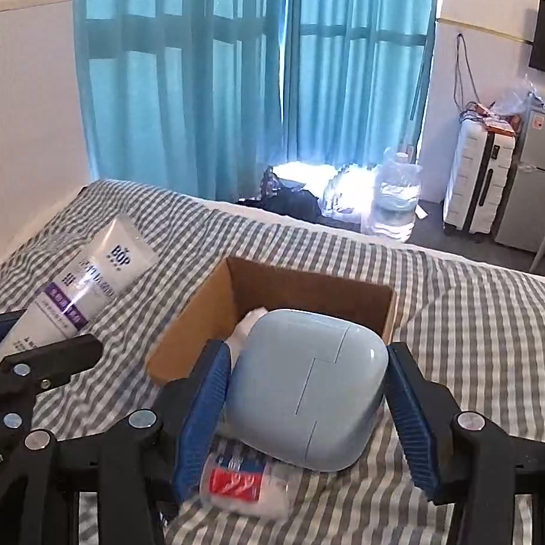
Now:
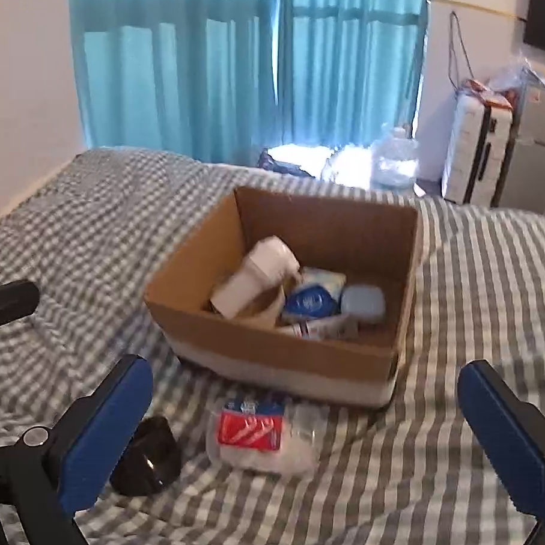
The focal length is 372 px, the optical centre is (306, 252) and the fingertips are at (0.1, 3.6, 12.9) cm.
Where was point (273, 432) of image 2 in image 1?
[253, 487]
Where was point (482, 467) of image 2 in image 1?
[424, 526]
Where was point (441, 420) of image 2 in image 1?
[396, 482]
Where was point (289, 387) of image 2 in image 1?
[270, 447]
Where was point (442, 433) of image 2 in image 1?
[395, 493]
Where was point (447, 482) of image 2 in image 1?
[392, 536]
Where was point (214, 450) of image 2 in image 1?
[205, 496]
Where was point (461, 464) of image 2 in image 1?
[407, 521]
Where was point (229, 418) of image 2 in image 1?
[218, 474]
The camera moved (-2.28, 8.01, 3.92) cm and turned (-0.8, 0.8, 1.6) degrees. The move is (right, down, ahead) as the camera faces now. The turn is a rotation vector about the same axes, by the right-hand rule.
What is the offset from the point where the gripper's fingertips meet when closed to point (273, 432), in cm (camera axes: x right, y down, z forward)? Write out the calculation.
In image 1: (253, 487)
Lens distortion: too large to triangulate
Depth: about 26.4 cm
Right of the camera: about -2.6 cm
Down from the camera: about 14.0 cm
From the fingertips = (right, down, depth) - fingertips = (-2.6, 14.0, 26.4) - (0.1, 3.6, 12.9) = (-2.7, 10.4, 13.5) cm
Would closing now pinch that exact spot? no
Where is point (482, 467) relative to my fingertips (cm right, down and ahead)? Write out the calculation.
In image 1: (424, 526)
Lens distortion: noticeable, but triangulation still works here
Corrected for the turn = (424, 526) rotated by (0.8, -0.8, -1.6) degrees = (425, 514)
Shift in x = 425 - 482 = -57 px
Pixels from centre = 425 - 306 = 119 px
Depth = (focal length * move right - pixels from centre * move ahead) / shift = (372 * (-2.28) - 119 * 3.92) / (-57) = (-848.16 - 466.48) / (-57) = -1314.64 / (-57) = 23.1 cm
Right of the camera: about 13.9 cm
Down from the camera: about 16.9 cm
From the fingertips = (right, down, depth) - fingertips = (13.9, 16.9, 23.1) - (0.1, 3.6, 12.9) = (13.8, 13.3, 10.2) cm
Would closing now pinch that exact spot? no
